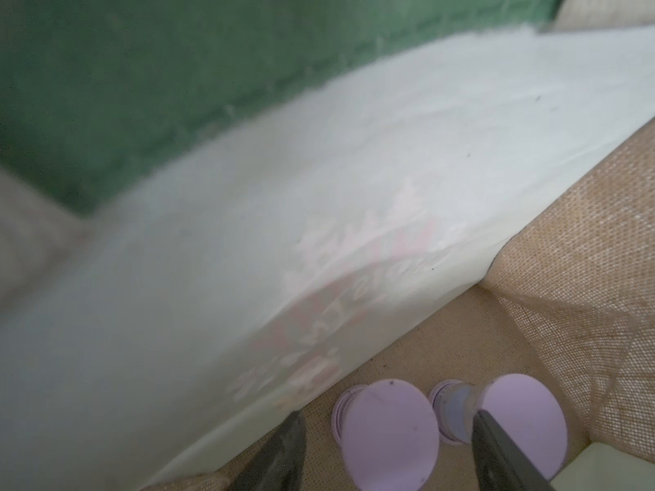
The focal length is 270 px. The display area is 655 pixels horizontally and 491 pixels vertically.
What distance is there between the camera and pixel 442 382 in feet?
0.691

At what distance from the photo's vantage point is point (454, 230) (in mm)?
95

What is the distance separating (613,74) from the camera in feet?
0.171

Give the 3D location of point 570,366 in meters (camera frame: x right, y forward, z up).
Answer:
(0.199, 0.194, -0.092)

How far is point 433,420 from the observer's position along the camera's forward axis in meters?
0.126

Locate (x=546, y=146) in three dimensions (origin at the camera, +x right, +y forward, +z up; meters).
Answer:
(0.059, 0.067, 0.025)

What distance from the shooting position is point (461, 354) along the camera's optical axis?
22.1 centimetres

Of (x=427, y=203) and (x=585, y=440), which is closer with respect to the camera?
(x=427, y=203)

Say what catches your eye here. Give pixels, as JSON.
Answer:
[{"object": "lilac hourglass", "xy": [385, 433]}]

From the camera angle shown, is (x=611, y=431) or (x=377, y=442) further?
(x=611, y=431)

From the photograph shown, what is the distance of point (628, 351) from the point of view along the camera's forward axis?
0.148 metres

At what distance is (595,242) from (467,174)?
11.6 centimetres

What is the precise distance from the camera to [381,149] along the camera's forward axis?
0.164 ft

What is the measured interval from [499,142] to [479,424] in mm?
75

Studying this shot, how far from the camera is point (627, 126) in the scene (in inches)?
3.00

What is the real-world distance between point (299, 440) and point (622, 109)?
5.03 inches

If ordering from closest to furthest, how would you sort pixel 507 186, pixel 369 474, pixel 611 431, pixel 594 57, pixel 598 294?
pixel 594 57
pixel 507 186
pixel 369 474
pixel 598 294
pixel 611 431

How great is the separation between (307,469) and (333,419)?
1.33 inches
